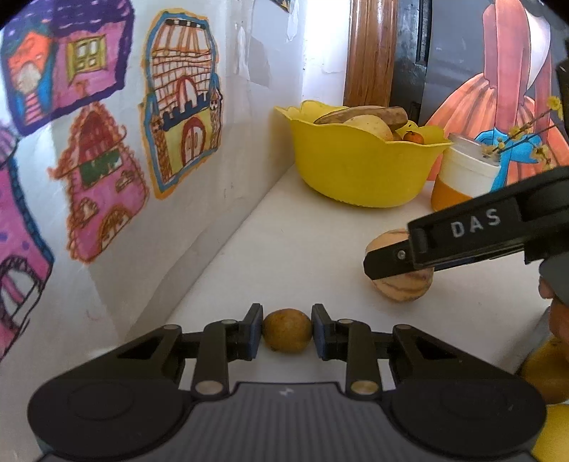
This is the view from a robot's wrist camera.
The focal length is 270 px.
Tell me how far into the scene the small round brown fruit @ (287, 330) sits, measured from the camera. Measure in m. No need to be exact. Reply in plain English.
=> The distance from the camera to the small round brown fruit @ (287, 330) is 0.13 m.
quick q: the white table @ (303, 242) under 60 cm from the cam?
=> Yep
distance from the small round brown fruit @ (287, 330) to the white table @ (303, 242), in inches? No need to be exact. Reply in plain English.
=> The distance separating the small round brown fruit @ (287, 330) and the white table @ (303, 242) is roughly 5 in.
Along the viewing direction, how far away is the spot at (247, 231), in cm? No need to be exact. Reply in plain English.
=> The spot at (247, 231) lies at roughly 25 cm from the camera.
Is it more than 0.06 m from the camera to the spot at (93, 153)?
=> Yep
